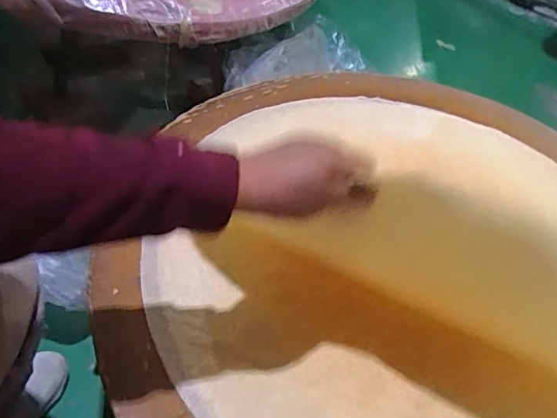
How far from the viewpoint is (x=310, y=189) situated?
401 millimetres

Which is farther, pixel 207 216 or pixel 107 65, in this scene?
pixel 107 65

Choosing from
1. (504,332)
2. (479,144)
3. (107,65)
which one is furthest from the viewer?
(107,65)

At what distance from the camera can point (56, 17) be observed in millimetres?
776

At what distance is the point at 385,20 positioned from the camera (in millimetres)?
1628

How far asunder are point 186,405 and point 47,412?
0.400 metres

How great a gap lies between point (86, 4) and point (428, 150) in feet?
1.903

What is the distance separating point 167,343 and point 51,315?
42.3 cm

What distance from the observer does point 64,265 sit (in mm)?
782

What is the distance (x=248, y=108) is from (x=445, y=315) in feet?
1.424

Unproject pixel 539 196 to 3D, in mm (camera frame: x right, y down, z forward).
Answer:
(368, -20, 730)

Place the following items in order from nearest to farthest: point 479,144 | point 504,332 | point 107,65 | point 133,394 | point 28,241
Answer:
point 28,241
point 133,394
point 504,332
point 479,144
point 107,65

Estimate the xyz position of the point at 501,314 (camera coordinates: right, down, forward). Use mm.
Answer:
(237, 110, 564)

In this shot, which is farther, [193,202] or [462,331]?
[462,331]

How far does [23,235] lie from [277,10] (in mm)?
693

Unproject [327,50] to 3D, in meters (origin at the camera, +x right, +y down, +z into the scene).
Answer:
(0.134, -0.437, 1.361)

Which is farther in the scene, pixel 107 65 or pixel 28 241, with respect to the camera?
pixel 107 65

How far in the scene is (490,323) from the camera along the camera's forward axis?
56.7cm

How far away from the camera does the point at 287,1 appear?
91.2 centimetres

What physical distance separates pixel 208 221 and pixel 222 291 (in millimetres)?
196

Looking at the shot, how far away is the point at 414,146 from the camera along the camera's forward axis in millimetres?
783

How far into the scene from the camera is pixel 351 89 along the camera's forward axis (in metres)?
0.894

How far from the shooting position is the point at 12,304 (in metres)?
0.495
